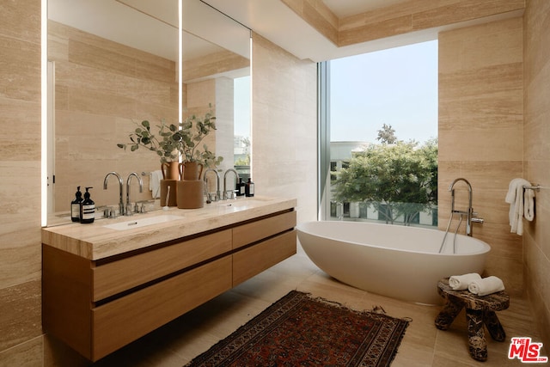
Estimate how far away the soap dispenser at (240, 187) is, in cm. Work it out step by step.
Edge pixels: (241, 177), (240, 195)
Physical size: about 18.4 cm
Apparent size = sqrt((241 - 240)^2 + (195 - 177)^2) = 18 px
Focal length: about 320 px
Depth = focal length * physical size / apparent size = 320 * 18.4 / 18 = 327.1 cm
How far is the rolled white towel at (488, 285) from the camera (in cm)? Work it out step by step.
Edge pixels: (468, 290), (502, 281)
Physical size: about 22.9 cm
Apparent size = sqrt((502 - 468)^2 + (290 - 281)^2) = 35 px
Depth = focal length * physical size / apparent size = 320 * 22.9 / 35 = 209.4 cm
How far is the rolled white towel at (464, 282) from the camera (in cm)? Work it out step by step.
Edge pixels: (448, 283), (481, 278)
Physical size: about 22.6 cm
Apparent size = sqrt((481 - 448)^2 + (283 - 278)^2) = 33 px
Depth = focal length * physical size / apparent size = 320 * 22.6 / 33 = 219.2 cm
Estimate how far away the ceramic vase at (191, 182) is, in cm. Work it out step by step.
Edge pixels: (190, 161), (190, 209)
Physical size: about 34.8 cm
Apparent size = 209 - 161 = 48 px
Depth = focal length * physical size / apparent size = 320 * 34.8 / 48 = 232.0 cm
